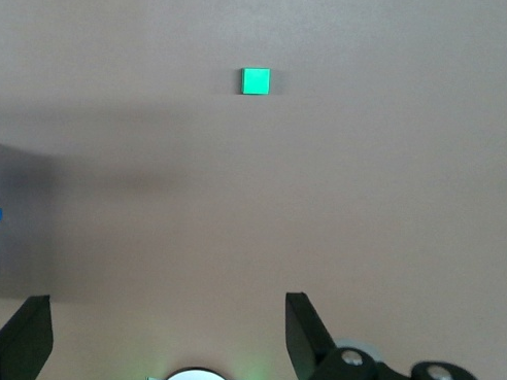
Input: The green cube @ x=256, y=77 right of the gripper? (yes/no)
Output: Yes
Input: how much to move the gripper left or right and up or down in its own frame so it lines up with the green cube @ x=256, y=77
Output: 10.0 cm to the right; 12.3 cm up
